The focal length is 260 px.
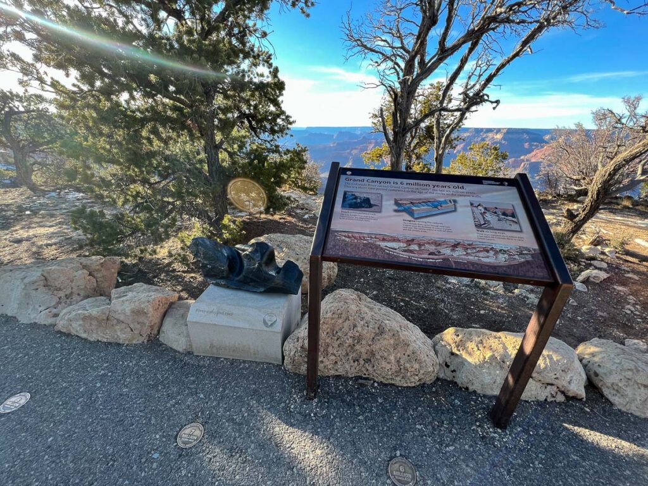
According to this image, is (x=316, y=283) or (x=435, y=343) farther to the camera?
(x=435, y=343)

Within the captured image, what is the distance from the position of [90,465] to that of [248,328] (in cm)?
154

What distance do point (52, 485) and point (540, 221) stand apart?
4.11 metres

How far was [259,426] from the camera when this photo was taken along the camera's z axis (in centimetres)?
240

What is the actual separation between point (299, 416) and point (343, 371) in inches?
24.8

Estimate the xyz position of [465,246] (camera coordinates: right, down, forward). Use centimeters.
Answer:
(100, 2, 187)

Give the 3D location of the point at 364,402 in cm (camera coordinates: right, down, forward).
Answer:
(40, 159, 264)

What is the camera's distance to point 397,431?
237 centimetres

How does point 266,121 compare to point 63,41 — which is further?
point 266,121

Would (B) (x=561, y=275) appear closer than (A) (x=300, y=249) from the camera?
Yes

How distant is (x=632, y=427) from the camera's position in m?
2.44

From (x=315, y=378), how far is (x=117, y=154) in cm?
469

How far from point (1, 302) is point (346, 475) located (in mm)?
5194

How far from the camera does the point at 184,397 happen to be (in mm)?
2654

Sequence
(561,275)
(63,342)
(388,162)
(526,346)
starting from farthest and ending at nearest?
(388,162), (63,342), (526,346), (561,275)

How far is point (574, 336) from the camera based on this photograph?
12.6 ft

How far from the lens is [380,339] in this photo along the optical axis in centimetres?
274

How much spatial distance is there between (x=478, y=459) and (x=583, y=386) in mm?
1538

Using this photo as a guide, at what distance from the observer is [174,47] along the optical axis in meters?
3.81

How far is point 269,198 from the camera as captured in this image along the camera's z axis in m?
5.80

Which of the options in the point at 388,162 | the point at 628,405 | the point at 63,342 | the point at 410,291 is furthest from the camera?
the point at 388,162

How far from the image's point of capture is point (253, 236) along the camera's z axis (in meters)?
7.00

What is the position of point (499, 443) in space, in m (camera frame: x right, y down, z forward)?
(1.53, 1.74, 2.30)
